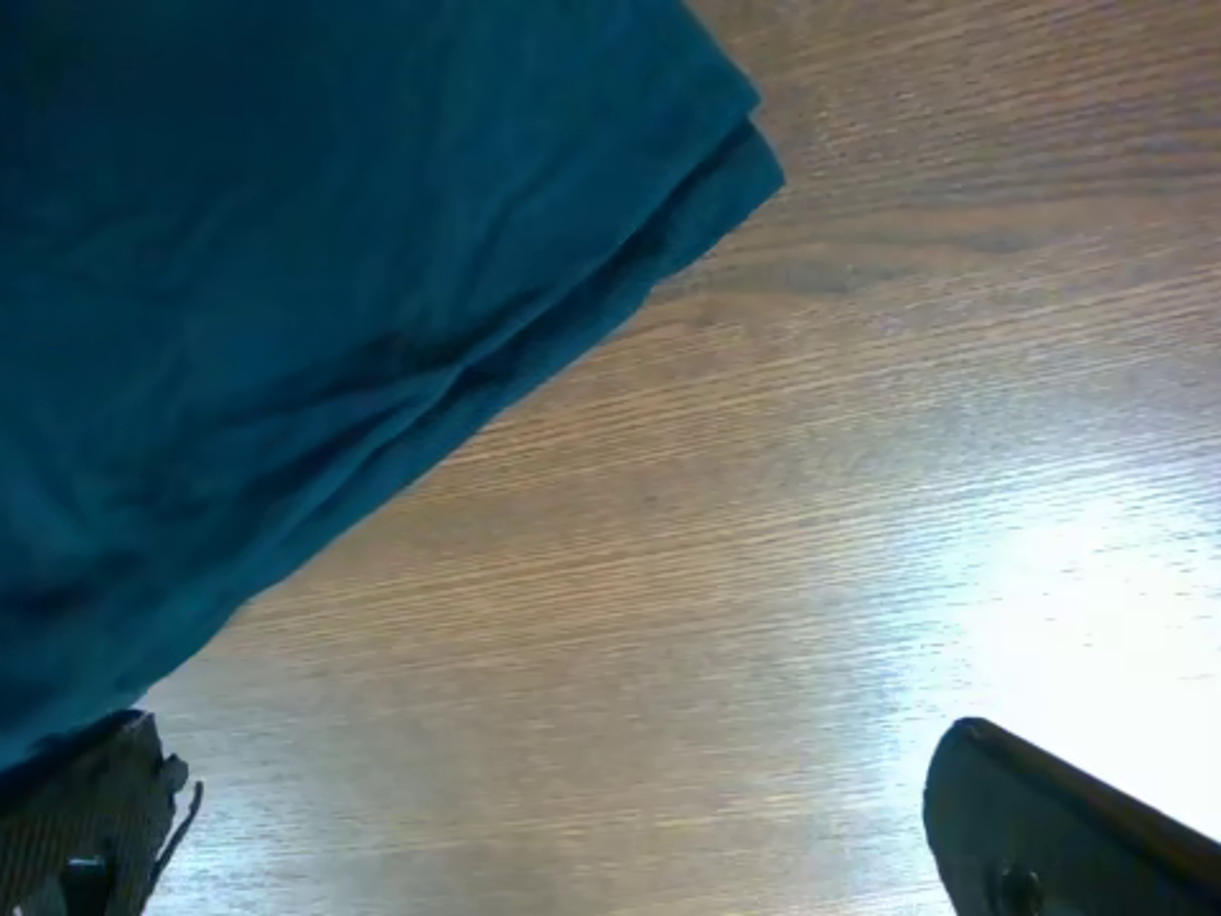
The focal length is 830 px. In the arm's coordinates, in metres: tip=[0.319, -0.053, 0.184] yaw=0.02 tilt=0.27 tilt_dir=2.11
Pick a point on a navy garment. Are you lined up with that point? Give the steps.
Navy garment: pixel (179, 245)
Where the gripper would land: (627, 447)
Error right in the picture: about -0.159 m
Error up in the picture: about 0.067 m
Picture right, in the arm's axes = (cos(yaw), sin(yaw)) = (cos(0.02), sin(0.02)) = (1.000, 0.020)
Picture up, in the arm's axes = (-sin(yaw), cos(yaw)) = (-0.020, 1.000)
Move = error right * picture right + error up * picture up = -0.159 * (1.000, 0.020) + 0.067 * (-0.020, 1.000) = (-0.160, 0.064) m
New position = tip + move = (0.319, -0.053) + (-0.160, 0.064) = (0.159, 0.011) m
Distance to move = sqrt((-0.160)^2 + 0.064^2) = 0.172 m
Lined up (within 0.02 m)? 0.172 >= 0.02, so no
